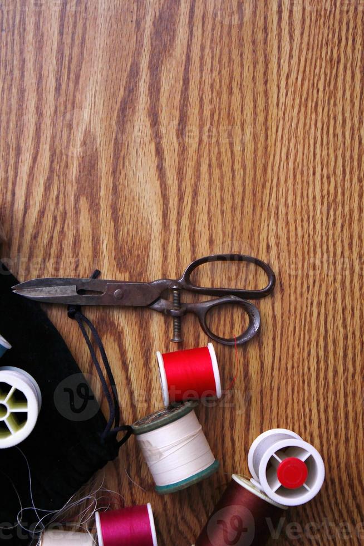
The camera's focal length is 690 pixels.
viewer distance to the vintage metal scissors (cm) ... 40.9
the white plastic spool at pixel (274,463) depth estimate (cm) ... 39.5
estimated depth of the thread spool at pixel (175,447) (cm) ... 38.9
